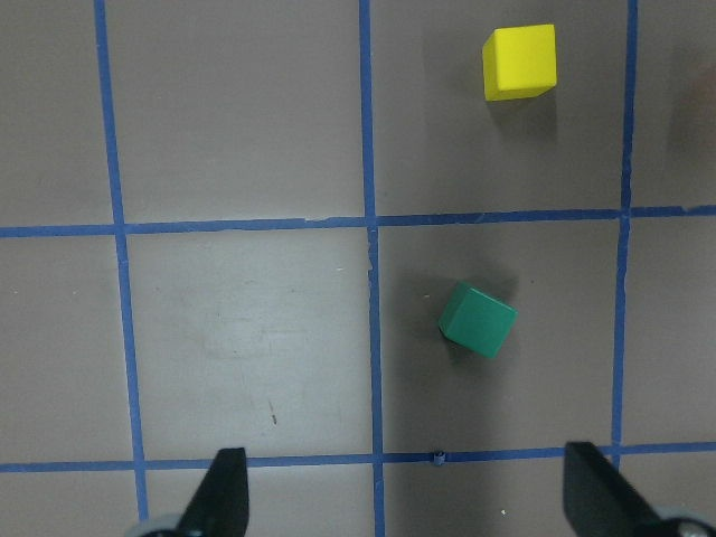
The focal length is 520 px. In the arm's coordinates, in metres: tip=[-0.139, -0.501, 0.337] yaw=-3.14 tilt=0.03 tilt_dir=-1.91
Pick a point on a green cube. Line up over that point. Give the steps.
Green cube: pixel (476, 321)
Going straight down, the gripper lands at: (372, 301)
Error right in the image ≈ 0.088 m
Error up in the image ≈ -0.012 m
Image right, in the arm's axes = (cos(yaw), sin(yaw)) = (cos(-3.14), sin(-3.14)) = (-1.000, -0.002)
Image up, in the arm's axes = (-sin(yaw), cos(yaw)) = (0.002, -1.000)
Move = error right × image right + error up × image up = 0.088 × (-1.000, -0.002) + (-0.012) × (0.002, -1.000) = (-0.088, 0.012) m
Target = tip + move = (-0.139, -0.501) + (-0.088, 0.012) = (-0.227, -0.489) m
Distance to move = √((-0.088)² + 0.012²) = 0.089 m
Lined up before the move (within 0.02 m)? 0.089 ≥ 0.02, so no
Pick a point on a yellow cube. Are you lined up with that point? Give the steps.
Yellow cube: pixel (518, 55)
Going straight down, the gripper lands at: (372, 301)
Error right in the image ≈ 0.121 m
Error up in the image ≈ 0.211 m
Image right, in the arm's axes = (cos(yaw), sin(yaw)) = (cos(-3.14), sin(-3.14)) = (-1.000, -0.002)
Image up, in the arm's axes = (-sin(yaw), cos(yaw)) = (0.002, -1.000)
Move = error right × image right + error up × image up = 0.121 × (-1.000, -0.002) + 0.211 × (0.002, -1.000) = (-0.121, -0.211) m
Target = tip + move = (-0.139, -0.501) + (-0.121, -0.211) = (-0.260, -0.712) m
Distance to move = √((-0.121)² + (-0.211)²) = 0.243 m
Lined up (within 0.02 m)? 0.243 ≥ 0.02, so no
